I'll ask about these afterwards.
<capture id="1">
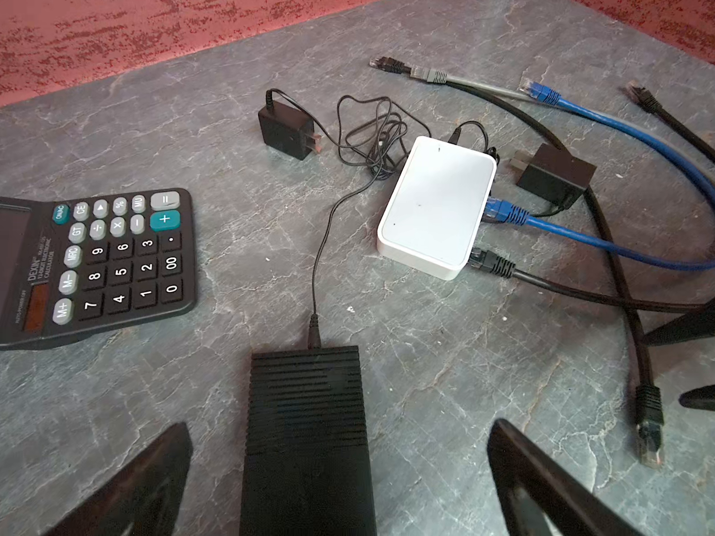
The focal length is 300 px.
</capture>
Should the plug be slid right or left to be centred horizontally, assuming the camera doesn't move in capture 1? Left.
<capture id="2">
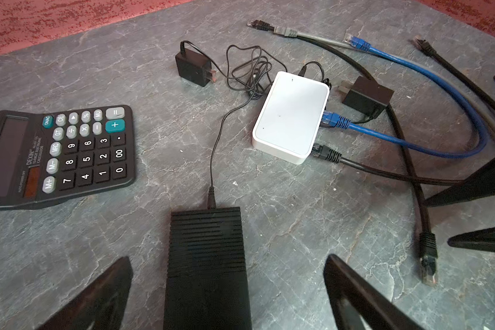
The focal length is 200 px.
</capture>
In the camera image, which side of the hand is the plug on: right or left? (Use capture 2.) Right.
